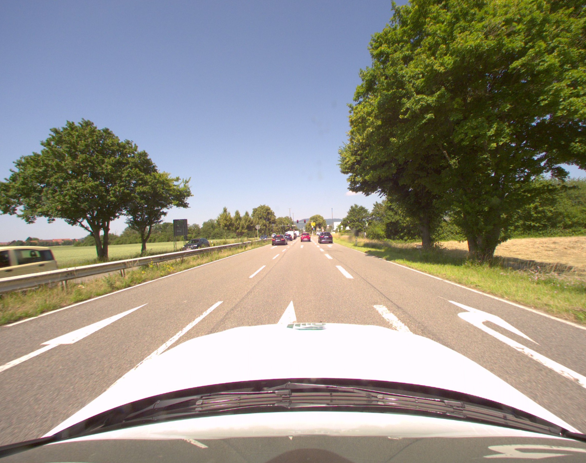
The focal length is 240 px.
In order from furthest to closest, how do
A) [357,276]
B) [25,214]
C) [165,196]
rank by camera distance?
[165,196] → [25,214] → [357,276]

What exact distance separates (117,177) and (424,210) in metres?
26.9

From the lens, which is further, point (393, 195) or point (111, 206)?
point (111, 206)

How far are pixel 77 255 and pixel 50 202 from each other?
50.8 feet

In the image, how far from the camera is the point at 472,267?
893 centimetres

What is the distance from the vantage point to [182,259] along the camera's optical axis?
43.2 feet

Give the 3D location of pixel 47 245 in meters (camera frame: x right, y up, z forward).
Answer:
(-8.50, -0.48, 8.69)

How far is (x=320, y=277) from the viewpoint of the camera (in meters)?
8.05

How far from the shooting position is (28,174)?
19931 millimetres

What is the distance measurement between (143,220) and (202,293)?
2687 cm

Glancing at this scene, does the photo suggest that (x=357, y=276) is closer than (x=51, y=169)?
Yes

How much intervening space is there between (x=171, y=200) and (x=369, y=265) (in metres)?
25.2

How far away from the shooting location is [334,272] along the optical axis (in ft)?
29.6

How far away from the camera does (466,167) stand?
923 cm

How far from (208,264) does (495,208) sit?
13712 millimetres

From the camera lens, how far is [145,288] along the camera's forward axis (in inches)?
285

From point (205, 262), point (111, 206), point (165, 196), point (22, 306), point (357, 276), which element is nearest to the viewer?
point (22, 306)

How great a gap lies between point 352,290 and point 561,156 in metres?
9.85

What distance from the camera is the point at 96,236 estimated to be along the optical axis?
25.0 metres

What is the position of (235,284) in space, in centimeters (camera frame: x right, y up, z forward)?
(-171, -159, 733)

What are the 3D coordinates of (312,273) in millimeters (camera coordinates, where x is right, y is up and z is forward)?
(744, -1535, 8886)

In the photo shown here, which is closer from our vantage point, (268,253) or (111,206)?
(268,253)

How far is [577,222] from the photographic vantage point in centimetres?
3777
